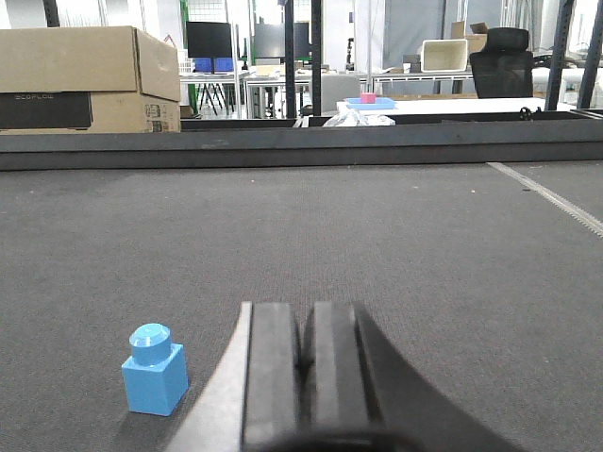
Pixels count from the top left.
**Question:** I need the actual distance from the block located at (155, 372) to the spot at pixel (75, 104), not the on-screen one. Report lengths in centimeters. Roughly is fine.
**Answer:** Approximately 87 cm

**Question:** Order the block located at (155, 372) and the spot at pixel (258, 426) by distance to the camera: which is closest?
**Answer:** The spot at pixel (258, 426)

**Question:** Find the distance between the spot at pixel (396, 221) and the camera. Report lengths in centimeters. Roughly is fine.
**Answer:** Approximately 67 cm

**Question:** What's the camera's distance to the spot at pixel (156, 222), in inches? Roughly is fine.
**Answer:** Approximately 28 in

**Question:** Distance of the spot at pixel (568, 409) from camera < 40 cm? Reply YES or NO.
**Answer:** YES

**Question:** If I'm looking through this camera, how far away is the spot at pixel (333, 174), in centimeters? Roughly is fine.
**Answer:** Approximately 93 cm

